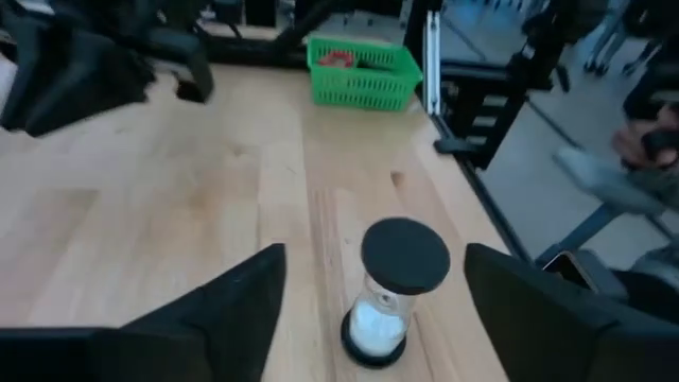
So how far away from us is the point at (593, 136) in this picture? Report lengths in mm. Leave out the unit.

2132

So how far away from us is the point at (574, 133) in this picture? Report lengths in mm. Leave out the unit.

2132

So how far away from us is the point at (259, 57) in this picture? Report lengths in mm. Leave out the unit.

524

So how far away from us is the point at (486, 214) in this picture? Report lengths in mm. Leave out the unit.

355

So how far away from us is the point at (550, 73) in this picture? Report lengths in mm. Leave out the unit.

596

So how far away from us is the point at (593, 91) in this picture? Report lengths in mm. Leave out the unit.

2707

